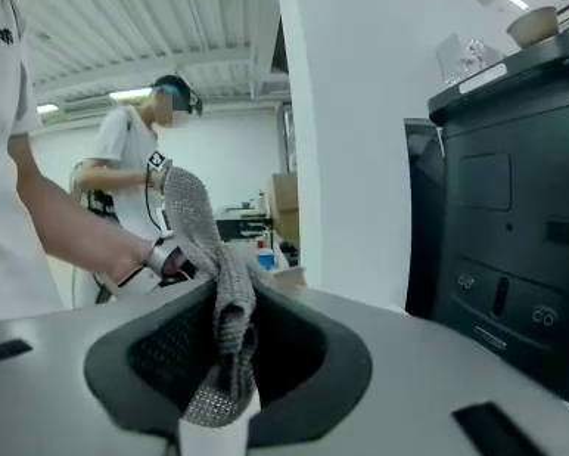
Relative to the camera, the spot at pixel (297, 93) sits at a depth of 0.6 meters.
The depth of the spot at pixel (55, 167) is 2.4 meters.
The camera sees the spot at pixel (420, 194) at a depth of 0.8 meters.
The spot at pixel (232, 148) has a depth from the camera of 3.3 meters.
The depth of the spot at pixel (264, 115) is 3.3 meters.
